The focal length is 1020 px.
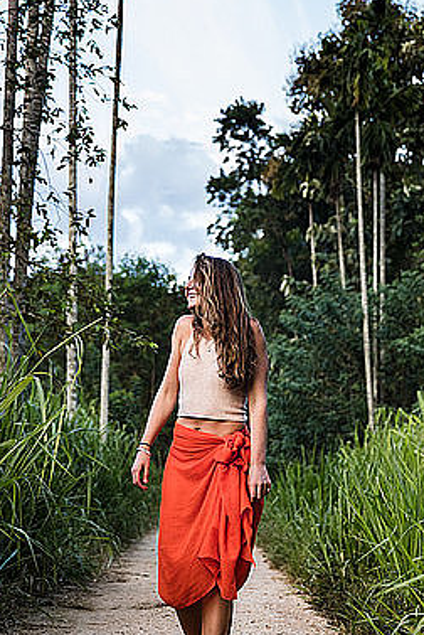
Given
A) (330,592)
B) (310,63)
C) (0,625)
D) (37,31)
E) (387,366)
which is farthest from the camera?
(310,63)

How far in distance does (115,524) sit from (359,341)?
18385mm

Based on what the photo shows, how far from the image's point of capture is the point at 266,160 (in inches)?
1621

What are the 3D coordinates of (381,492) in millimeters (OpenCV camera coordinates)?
(834, 860, 5099)

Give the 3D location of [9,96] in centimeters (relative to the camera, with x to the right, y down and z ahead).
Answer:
(-190, -207, 944)

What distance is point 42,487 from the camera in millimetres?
5688

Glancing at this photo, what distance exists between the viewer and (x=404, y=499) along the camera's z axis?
4.55 meters

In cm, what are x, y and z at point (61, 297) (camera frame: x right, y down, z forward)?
(-124, -17, 841)

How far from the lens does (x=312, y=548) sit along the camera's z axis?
7494 mm

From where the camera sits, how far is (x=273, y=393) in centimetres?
2672

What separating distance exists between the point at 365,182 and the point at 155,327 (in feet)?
33.4

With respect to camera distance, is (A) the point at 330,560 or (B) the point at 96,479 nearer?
(A) the point at 330,560

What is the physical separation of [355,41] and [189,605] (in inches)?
1027

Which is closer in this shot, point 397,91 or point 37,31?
point 37,31

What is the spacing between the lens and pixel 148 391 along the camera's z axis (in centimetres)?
4028

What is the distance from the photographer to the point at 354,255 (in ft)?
112

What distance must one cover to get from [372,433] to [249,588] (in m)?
1.47

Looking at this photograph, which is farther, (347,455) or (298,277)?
(298,277)

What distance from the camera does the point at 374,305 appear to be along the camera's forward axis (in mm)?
27494

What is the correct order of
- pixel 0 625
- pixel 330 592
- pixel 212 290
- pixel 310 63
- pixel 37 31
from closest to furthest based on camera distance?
1. pixel 212 290
2. pixel 0 625
3. pixel 330 592
4. pixel 37 31
5. pixel 310 63

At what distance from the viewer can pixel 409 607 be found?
14.1 ft

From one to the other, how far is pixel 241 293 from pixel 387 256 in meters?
31.5

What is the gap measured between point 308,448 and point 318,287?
4438 mm
